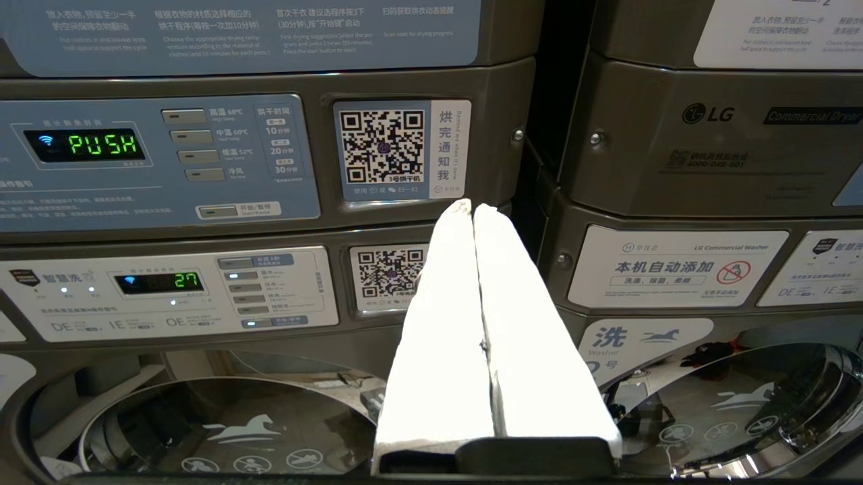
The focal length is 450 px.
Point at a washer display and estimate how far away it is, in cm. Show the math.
Pixel: (158, 281)
Opposite edges: (118, 285), (200, 281)
Apparent span = sqrt((200 - 118)**2 + (285 - 281)**2) = 82 px
Actual span ~ 7.5 cm
Distance from the camera = focal length * actual span / apparent span = 450 * 7.5 / 82 = 41.2 cm
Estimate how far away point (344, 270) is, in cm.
41.0
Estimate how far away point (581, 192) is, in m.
0.403
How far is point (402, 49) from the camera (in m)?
0.291
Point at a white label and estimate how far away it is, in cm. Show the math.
Pixel: (677, 267)
Opposite edges: (576, 266), (765, 272)
Apparent span = sqrt((765 - 576)**2 + (272 - 266)**2) = 189 px
Actual span ~ 19.5 cm
Distance from the camera = focal length * actual span / apparent span = 450 * 19.5 / 189 = 46.4 cm
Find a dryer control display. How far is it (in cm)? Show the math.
Pixel: (84, 145)
Opposite edges: (31, 146), (140, 144)
Apparent span = sqrt((140 - 31)**2 + (146 - 144)**2) = 109 px
Actual span ~ 7.5 cm
Distance from the camera = focal length * actual span / apparent span = 450 * 7.5 / 109 = 31.0 cm
